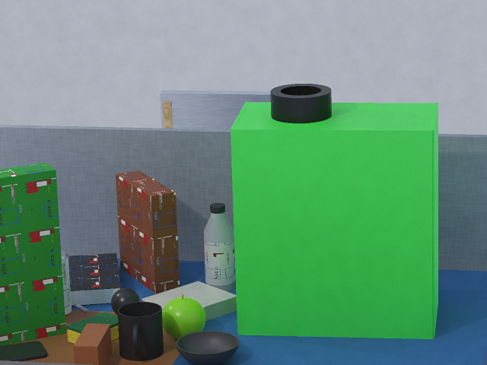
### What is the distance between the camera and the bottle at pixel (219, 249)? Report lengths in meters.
3.68 meters

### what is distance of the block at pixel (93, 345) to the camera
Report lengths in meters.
3.29 meters

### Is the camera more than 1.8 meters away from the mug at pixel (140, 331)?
yes

